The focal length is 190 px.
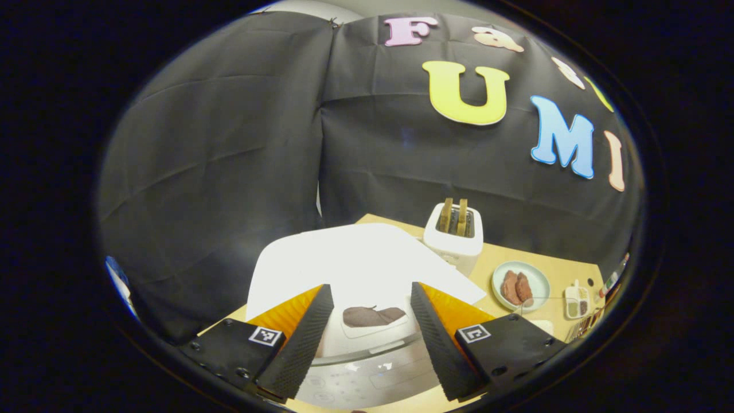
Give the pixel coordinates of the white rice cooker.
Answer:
[355, 269]

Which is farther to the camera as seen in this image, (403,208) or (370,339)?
(403,208)

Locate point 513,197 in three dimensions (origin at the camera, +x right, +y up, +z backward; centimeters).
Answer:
(56.8, 5.5, -53.8)

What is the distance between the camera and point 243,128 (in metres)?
0.53

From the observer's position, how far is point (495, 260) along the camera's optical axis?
1.629 ft

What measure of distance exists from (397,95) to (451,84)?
0.23 m

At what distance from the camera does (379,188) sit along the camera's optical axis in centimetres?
81.1

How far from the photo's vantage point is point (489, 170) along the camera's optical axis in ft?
1.84

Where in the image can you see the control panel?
(373, 373)

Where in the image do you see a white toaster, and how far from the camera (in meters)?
(454, 238), 0.358 meters

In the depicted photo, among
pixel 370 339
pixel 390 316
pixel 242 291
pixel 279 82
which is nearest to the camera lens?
pixel 370 339

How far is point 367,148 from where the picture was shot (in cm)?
76.7

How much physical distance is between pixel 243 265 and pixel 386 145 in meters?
0.89

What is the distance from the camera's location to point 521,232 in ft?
1.83

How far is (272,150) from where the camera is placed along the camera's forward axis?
0.66 m

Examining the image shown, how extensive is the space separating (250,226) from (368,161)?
0.62 m

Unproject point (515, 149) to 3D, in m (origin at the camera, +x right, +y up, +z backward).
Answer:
(0.553, 0.252, -0.477)

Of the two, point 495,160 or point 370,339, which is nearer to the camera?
point 370,339

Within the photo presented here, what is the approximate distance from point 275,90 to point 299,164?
1.388 feet

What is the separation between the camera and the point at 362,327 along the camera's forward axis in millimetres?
120
